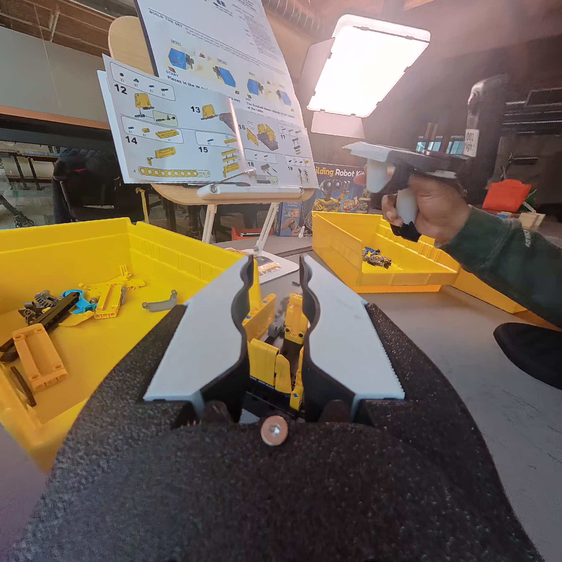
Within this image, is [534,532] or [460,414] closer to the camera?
[460,414]

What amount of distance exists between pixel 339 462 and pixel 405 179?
361mm

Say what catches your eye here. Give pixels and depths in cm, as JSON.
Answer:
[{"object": "grey counter", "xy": [440, 349], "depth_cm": 31.5}]

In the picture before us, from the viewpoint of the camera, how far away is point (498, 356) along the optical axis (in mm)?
312

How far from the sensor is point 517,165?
3.968 m

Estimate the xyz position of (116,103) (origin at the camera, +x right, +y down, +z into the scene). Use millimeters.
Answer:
(-186, -200, 266)

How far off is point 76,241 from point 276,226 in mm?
524

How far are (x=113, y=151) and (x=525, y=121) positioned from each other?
6.248 metres

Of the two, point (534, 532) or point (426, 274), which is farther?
point (426, 274)

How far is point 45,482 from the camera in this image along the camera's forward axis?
0.510ft

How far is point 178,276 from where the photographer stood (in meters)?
0.353

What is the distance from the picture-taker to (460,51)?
309.1 centimetres

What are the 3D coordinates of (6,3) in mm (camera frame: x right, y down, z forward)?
(-3099, -3128, 2657)

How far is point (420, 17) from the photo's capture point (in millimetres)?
3215

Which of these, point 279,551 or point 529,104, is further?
point 529,104

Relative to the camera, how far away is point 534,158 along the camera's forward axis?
3.837 m

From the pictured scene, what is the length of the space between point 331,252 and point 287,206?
0.274m

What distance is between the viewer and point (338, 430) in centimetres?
5.2
